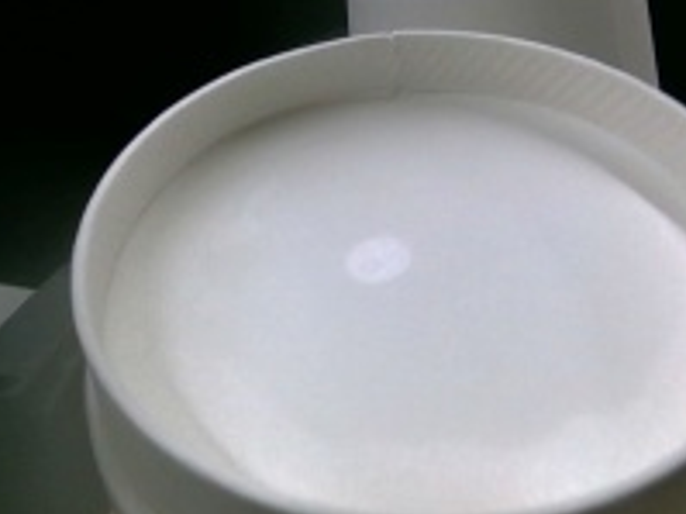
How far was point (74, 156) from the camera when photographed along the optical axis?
1.21m

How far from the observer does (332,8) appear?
4.373 ft

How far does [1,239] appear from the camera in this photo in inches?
47.14

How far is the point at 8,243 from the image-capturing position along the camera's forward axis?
1.20 meters
